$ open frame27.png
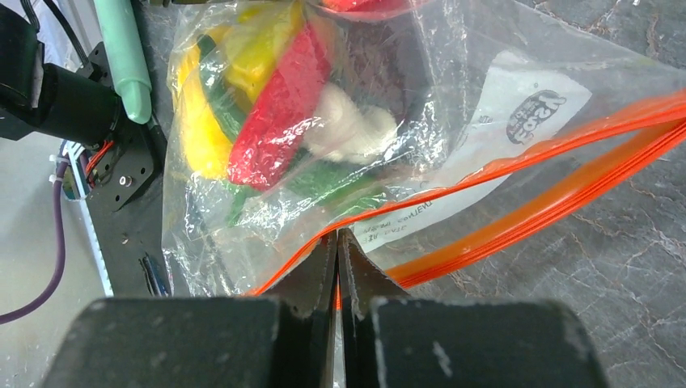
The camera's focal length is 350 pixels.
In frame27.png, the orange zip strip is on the right.
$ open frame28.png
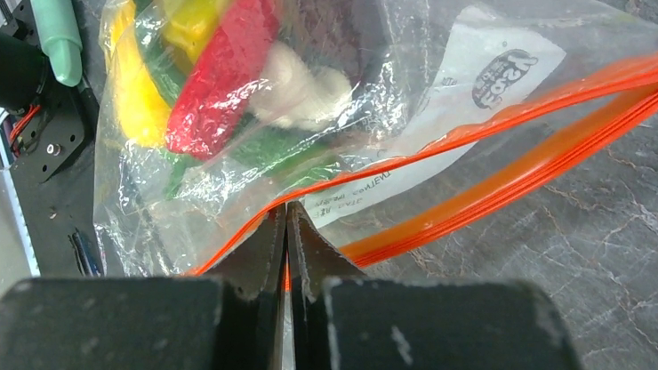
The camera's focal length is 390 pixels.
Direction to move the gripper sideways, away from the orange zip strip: left.
